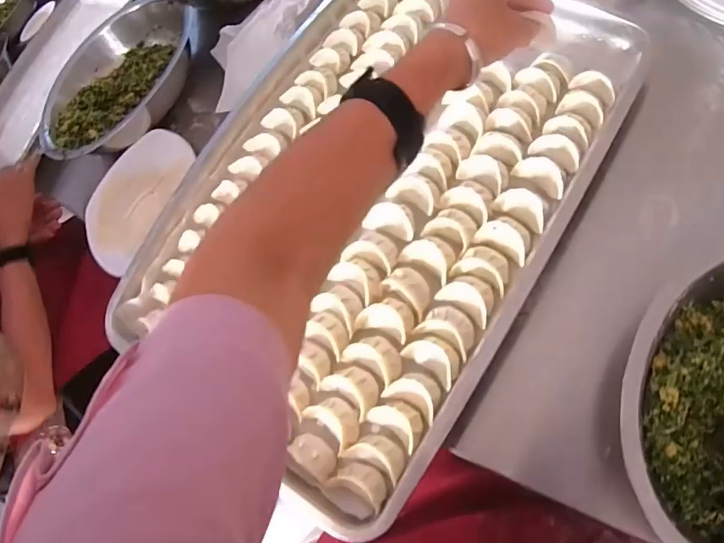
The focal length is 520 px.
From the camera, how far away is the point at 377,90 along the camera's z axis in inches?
11.98

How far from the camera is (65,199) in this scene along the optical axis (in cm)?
75.8

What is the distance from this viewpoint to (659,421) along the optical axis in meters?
0.329

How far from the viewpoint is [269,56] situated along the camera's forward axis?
0.645 metres

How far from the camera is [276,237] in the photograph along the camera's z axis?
24.5cm

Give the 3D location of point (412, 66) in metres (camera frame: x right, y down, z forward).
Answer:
(0.029, -0.134, 0.322)

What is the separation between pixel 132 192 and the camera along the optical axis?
0.628 m

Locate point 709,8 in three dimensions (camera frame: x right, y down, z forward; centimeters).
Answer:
(40.3, -33.5, 46.9)

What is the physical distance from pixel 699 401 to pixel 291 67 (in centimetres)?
57.6

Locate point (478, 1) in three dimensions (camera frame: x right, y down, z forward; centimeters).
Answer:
(7.8, -20.2, 34.3)

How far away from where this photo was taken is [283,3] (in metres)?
0.637

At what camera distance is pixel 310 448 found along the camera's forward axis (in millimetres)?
447

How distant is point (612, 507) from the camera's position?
0.378 meters
